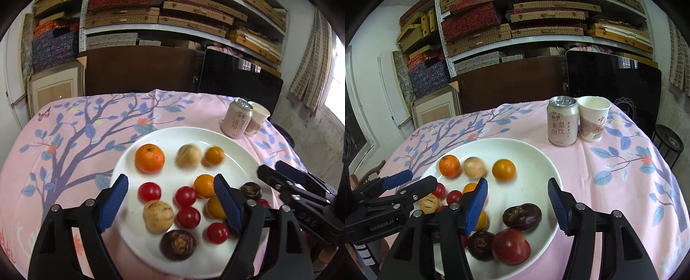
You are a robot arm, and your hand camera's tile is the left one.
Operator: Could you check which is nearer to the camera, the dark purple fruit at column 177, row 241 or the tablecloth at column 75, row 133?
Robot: Looking at the dark purple fruit at column 177, row 241 and the tablecloth at column 75, row 133, the camera sits closer to the dark purple fruit.
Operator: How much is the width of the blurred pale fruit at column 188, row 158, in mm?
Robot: The width across the blurred pale fruit at column 188, row 158 works out to 42 millimeters.
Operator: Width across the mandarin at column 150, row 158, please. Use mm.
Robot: The mandarin at column 150, row 158 is roughly 45 millimeters across.
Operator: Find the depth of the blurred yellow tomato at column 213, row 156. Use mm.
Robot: The z-distance from the camera to the blurred yellow tomato at column 213, row 156 is 216 millimeters.
